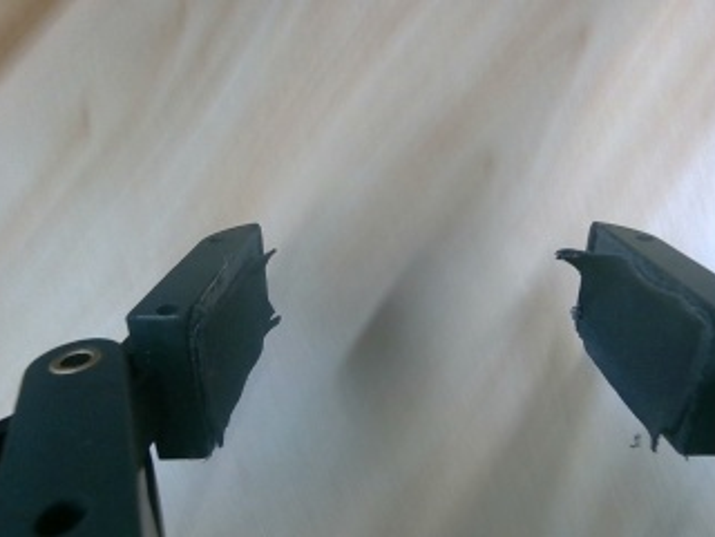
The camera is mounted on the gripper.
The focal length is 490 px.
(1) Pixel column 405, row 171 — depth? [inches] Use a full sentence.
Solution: Measured from the camera, pixel column 405, row 171 is 5.7 inches away.
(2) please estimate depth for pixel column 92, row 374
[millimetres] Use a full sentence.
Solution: Pixel column 92, row 374 has a depth from the camera of 70 millimetres.
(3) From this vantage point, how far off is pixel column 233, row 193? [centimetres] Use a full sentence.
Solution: The distance from the camera to pixel column 233, row 193 is 15.9 centimetres.
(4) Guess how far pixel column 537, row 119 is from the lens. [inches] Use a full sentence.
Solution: In camera coordinates, pixel column 537, row 119 has a depth of 5.5 inches.
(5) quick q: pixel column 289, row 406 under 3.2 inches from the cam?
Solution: No
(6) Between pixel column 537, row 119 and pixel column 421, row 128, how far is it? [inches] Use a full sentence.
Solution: The direct distance between pixel column 421, row 128 and pixel column 537, row 119 works out to 1.4 inches.
